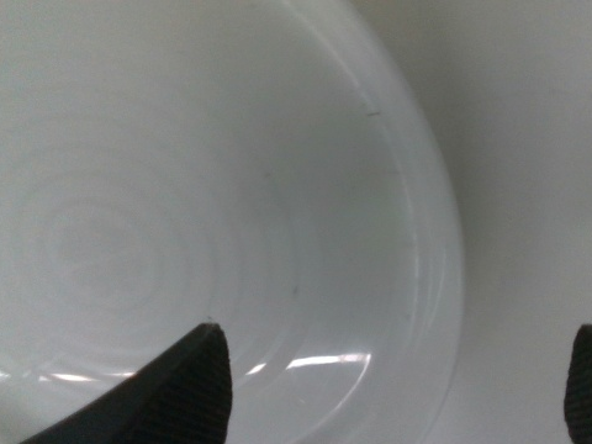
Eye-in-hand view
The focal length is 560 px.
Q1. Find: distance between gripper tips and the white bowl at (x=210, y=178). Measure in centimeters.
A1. 7.1 cm

